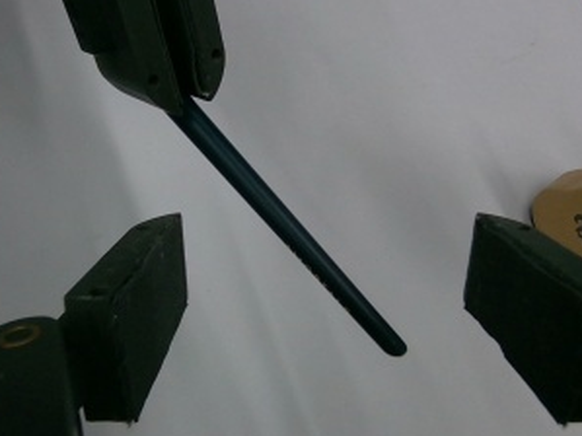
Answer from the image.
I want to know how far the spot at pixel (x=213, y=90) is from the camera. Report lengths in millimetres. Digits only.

109

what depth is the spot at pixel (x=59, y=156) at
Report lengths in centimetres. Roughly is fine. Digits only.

19

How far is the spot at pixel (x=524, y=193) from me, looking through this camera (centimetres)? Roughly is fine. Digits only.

26

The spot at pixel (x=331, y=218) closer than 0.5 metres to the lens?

yes

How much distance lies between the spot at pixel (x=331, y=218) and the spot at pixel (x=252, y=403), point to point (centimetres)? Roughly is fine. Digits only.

9

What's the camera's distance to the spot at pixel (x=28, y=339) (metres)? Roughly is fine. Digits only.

0.06

